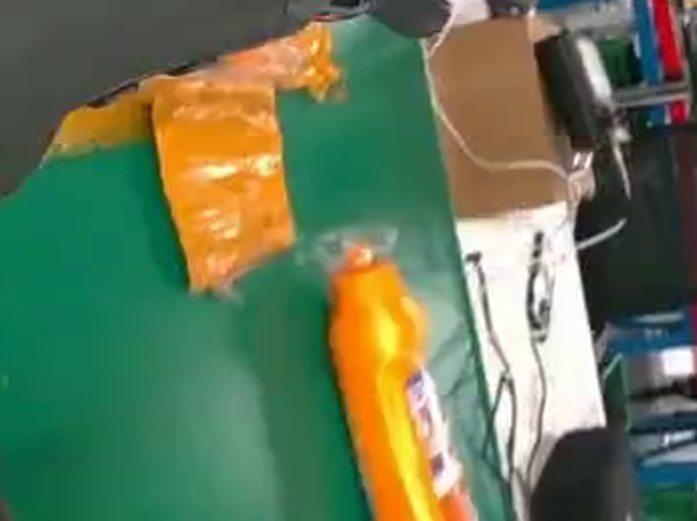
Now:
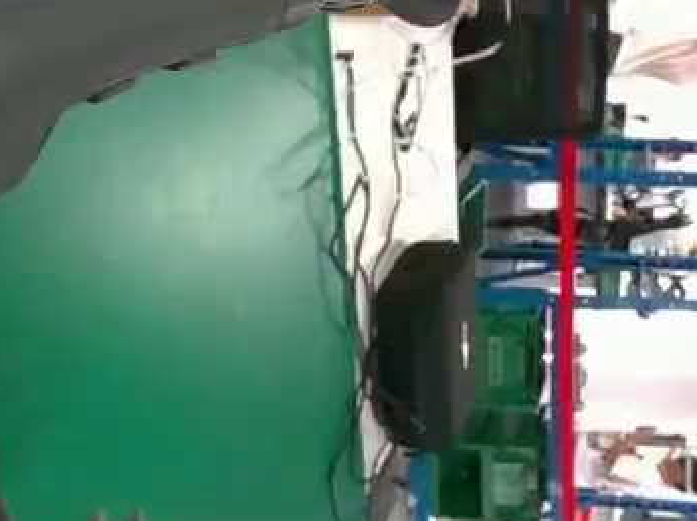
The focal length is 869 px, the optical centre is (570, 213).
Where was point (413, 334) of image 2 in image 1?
out of view
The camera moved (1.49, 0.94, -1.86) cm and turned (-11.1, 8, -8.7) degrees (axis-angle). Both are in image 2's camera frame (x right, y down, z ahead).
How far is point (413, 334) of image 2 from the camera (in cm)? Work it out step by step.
In image 1: out of view, so can't triangulate
Depth by eye ≈ 111.9 cm
